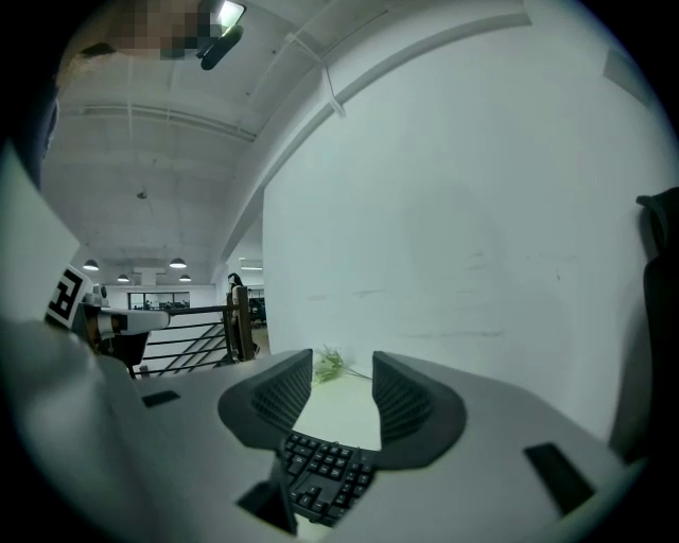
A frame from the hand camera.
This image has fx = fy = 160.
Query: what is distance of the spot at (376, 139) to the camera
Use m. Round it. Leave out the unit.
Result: 0.56
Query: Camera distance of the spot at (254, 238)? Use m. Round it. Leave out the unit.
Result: 4.32
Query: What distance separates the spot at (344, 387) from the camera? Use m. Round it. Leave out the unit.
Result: 0.44
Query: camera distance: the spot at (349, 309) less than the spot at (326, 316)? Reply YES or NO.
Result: YES.
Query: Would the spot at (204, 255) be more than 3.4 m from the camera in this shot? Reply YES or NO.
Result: YES.
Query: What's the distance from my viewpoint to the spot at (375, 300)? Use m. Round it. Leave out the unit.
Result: 0.56
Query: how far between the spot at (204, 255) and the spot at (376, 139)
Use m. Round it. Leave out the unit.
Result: 7.56
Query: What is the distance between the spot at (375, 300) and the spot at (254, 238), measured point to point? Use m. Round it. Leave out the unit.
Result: 4.74
